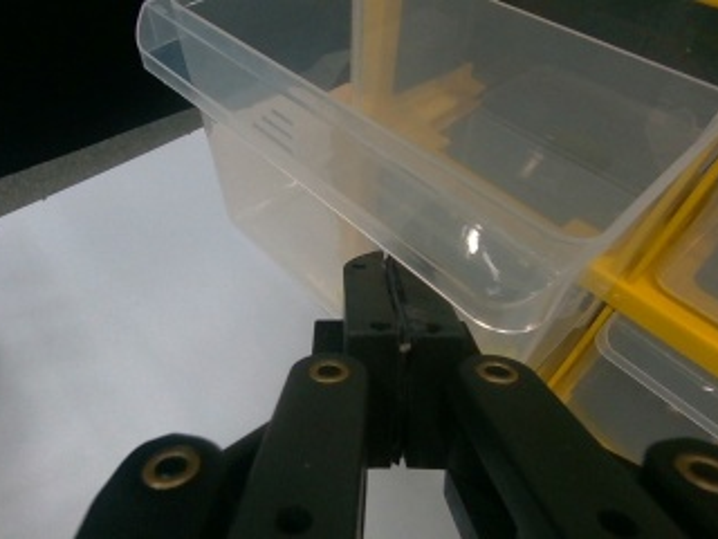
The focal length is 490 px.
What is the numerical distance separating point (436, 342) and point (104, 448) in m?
0.231

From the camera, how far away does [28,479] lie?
0.762 ft

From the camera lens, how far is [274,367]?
10.87 inches

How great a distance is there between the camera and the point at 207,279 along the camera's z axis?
1.027 feet

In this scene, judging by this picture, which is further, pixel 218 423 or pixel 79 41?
pixel 79 41

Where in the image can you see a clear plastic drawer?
(445,147)

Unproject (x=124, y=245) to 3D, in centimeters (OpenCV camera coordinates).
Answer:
(-16.2, -1.6, 32.9)

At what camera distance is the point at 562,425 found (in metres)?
0.063

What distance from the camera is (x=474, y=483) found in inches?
2.78

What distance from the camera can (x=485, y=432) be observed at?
6.4 centimetres

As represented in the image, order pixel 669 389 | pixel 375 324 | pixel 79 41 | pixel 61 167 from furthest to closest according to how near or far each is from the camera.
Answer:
pixel 61 167 → pixel 79 41 → pixel 669 389 → pixel 375 324

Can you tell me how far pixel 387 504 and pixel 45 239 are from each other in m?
0.284

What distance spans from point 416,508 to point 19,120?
1.221m

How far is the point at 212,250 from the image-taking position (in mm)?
329

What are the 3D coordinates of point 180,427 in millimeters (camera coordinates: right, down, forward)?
(-94, 83, 252)

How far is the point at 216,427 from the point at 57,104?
1129mm

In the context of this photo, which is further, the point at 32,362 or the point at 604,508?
the point at 32,362

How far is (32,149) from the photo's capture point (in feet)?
3.654
